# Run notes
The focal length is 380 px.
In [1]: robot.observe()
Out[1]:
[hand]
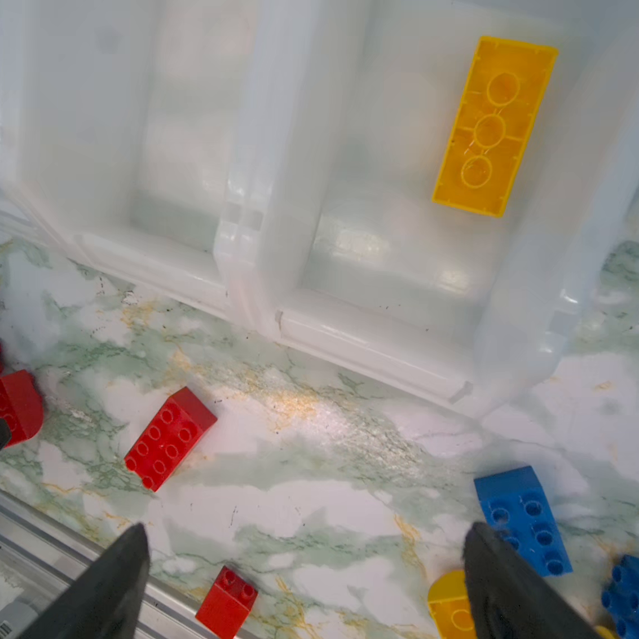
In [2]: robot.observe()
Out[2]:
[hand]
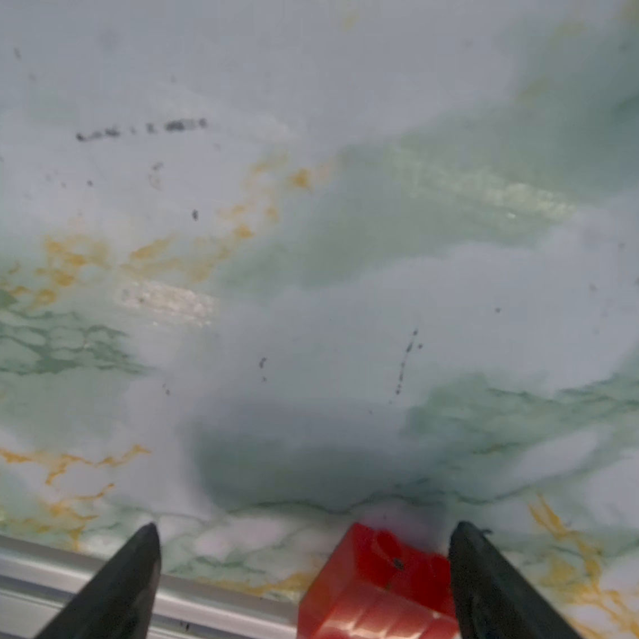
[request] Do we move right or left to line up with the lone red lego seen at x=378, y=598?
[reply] Right
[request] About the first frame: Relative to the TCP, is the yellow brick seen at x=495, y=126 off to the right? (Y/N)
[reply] Y
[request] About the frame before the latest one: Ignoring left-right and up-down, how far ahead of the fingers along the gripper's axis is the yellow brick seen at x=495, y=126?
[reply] 12.1cm
